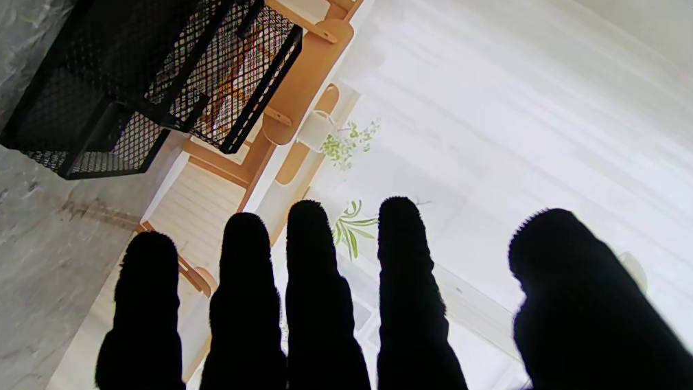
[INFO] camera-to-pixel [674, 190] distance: 438 mm.
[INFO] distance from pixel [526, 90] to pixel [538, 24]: 79 mm.
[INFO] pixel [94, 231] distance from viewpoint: 389 mm.
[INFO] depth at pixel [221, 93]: 255 mm.
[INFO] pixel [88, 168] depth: 225 mm.
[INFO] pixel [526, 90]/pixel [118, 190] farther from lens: Pixel [526, 90].
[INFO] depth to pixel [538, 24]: 441 mm.
